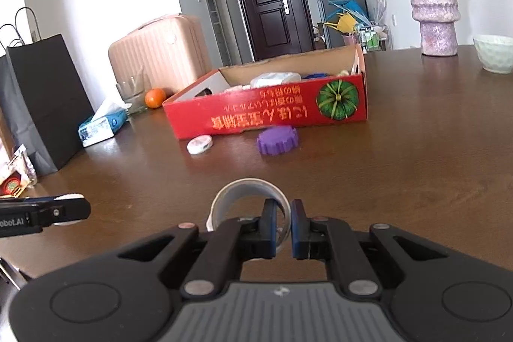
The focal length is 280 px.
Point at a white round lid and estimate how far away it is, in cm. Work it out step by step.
Location: (197, 146)
Edge pixels: (187, 150), (212, 139)
Apparent size = sqrt((212 - 187)**2 + (150 - 139)**2) = 27 px
True size ~ 4.2 cm
Depth = focal length * true size / apparent size = 280 * 4.2 / 27 = 43.6 cm
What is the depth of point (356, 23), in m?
2.57
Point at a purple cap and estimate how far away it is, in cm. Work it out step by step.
Location: (276, 141)
Edge pixels: (257, 145), (297, 134)
Apparent size = sqrt((297 - 257)**2 + (145 - 134)**2) = 41 px
True size ~ 5.3 cm
Depth = focal length * true size / apparent size = 280 * 5.3 / 41 = 36.2 cm
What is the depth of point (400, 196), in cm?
23.1
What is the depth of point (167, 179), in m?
0.35
